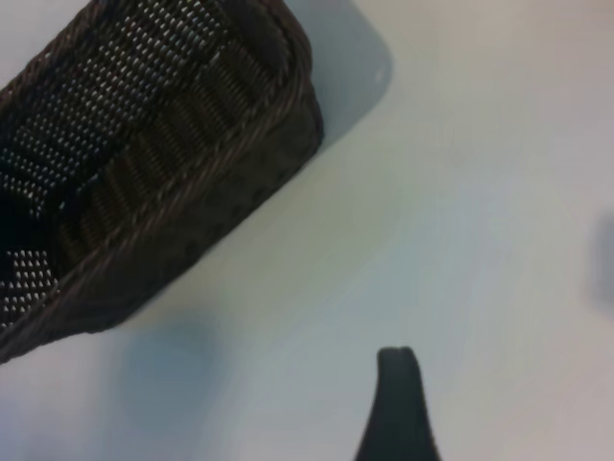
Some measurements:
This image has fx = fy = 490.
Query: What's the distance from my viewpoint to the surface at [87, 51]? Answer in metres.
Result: 0.387 m
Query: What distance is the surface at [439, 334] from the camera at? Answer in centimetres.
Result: 30.2 cm
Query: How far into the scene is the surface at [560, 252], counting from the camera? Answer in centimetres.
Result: 29.2 cm
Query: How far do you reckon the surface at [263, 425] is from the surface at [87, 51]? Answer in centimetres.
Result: 30.9 cm
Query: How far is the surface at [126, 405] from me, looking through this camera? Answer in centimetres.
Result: 38.2 cm
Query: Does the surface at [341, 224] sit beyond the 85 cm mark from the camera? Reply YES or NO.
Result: NO
